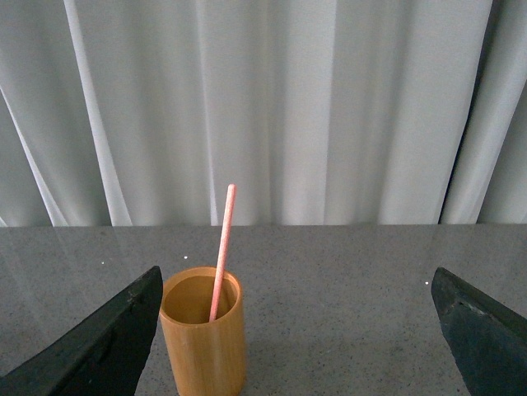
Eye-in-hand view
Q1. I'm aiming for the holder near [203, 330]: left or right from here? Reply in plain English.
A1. I'm going with left.

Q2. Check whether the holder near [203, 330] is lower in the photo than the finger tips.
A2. Yes.

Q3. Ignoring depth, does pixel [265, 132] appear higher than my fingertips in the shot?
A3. Yes.

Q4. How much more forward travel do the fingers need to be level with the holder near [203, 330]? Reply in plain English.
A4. 4.5 inches from the fingertips.

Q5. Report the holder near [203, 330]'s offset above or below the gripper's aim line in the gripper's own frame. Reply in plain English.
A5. You need 6.7 inches down.

